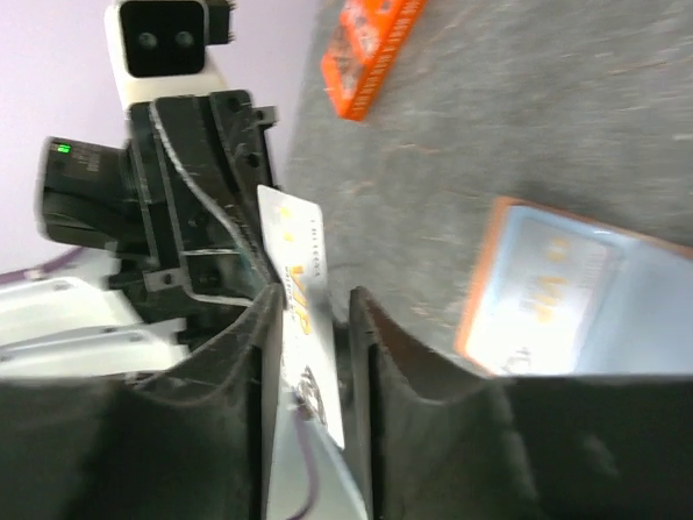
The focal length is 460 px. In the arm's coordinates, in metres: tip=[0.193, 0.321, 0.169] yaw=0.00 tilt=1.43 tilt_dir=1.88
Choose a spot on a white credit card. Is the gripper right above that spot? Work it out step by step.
White credit card: pixel (291, 220)
Spot straight below the gripper: (314, 296)
Offset right in the picture ≈ 0.005 m (as if seen from straight overhead; perspective puts the point's pixel left of the landing spot)
Offset up in the picture ≈ 0.024 m
Picture right, in the arm's axes = (cos(yaw), sin(yaw)) = (cos(0.00), sin(0.00)) = (1.000, 0.000)
Picture up, in the arm's axes = (-sin(yaw), cos(yaw)) = (0.000, 1.000)
Move = offset right * picture right + offset up * picture up = 0.005 * (1.000, 0.000) + 0.024 * (0.000, 1.000) = (0.005, 0.024) m
Target = tip + move = (0.193, 0.321) + (0.005, 0.024) = (0.198, 0.345) m
Distance to move = sqrt(0.005^2 + 0.024^2) = 0.025 m
Lined up (within 0.02 m)? 0.025 >= 0.02, so no
